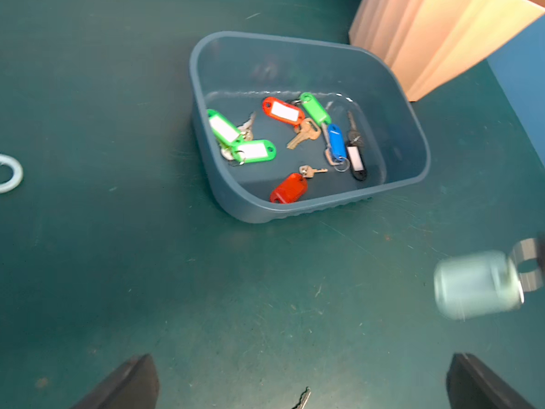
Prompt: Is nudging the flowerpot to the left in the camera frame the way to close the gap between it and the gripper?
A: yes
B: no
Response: A: yes

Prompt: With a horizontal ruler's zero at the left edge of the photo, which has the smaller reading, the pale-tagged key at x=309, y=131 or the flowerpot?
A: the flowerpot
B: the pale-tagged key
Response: B: the pale-tagged key

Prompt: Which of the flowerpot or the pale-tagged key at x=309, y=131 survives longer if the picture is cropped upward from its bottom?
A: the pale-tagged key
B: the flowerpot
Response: B: the flowerpot

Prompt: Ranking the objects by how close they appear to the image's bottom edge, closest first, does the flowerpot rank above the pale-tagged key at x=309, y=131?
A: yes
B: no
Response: B: no

